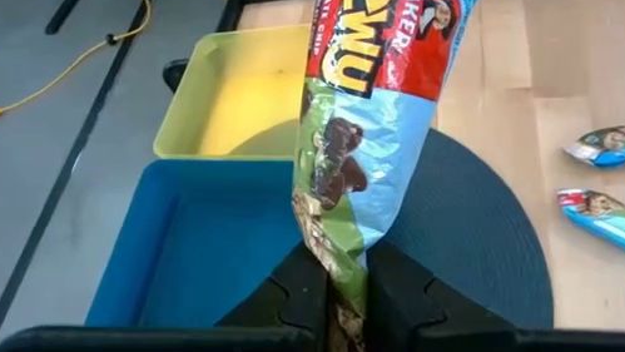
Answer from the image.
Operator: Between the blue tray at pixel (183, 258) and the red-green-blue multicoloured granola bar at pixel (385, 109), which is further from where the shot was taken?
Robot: The blue tray lies farther out.
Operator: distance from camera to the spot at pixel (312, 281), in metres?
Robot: It's 0.073 metres away.
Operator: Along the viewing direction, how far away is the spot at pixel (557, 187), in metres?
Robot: That's 0.381 metres.
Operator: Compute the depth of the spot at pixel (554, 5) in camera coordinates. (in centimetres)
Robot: That's 48.8 centimetres.
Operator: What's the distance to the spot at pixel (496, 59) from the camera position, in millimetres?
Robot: That's 469 millimetres.
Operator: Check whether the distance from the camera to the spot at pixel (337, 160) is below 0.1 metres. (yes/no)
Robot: yes
